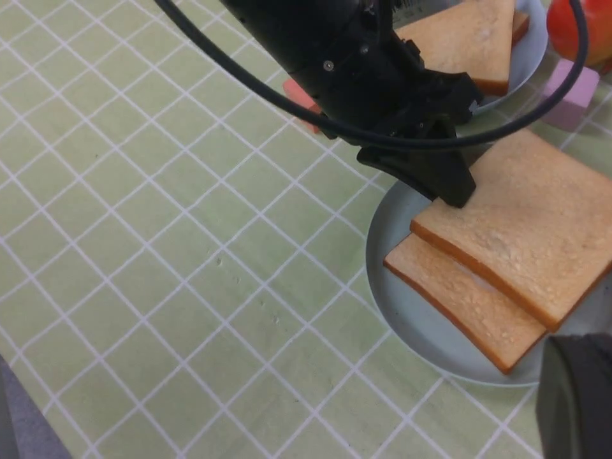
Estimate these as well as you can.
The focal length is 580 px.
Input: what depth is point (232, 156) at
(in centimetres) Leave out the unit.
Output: 51
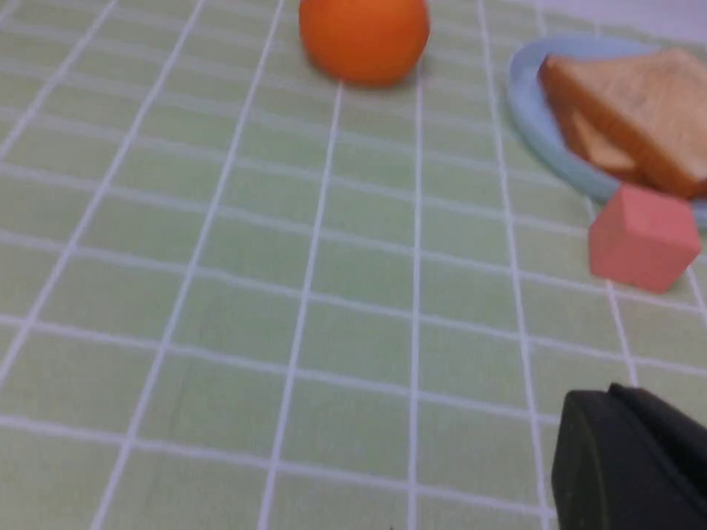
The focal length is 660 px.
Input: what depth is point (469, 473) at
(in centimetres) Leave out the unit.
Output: 23
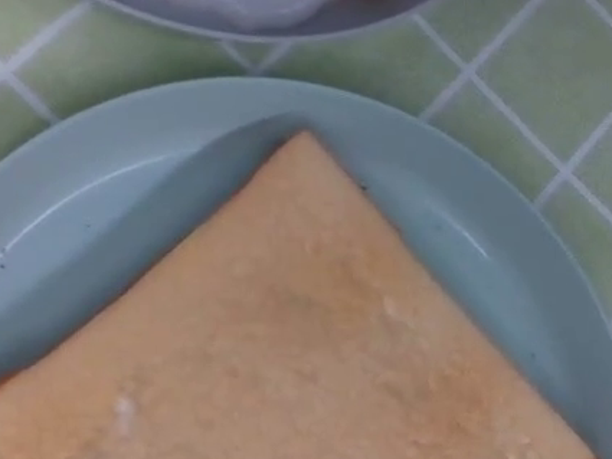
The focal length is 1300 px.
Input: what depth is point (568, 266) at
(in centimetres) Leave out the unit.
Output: 34
